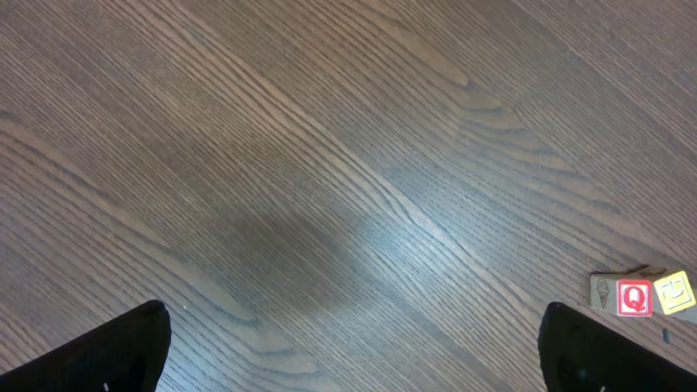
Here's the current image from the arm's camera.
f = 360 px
### Check: the yellow block lies to the left of the end effector? Answer yes or no.
no

### Moving forward 0.28 m along where it's aimed, does the hand stay short of the yellow block? Answer yes or no.
no

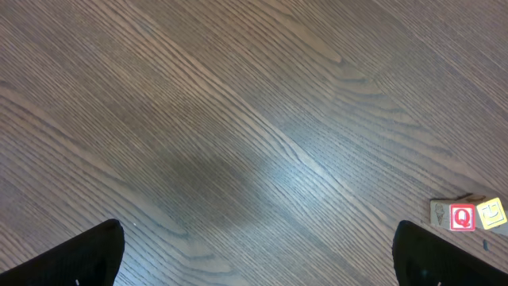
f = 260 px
### Check: the yellow block lies to the left of the end effector? Answer yes or no.
no

### Moving forward 0.09 m along where it's aimed, does the hand stay short of the yellow block? Answer yes or no.
yes

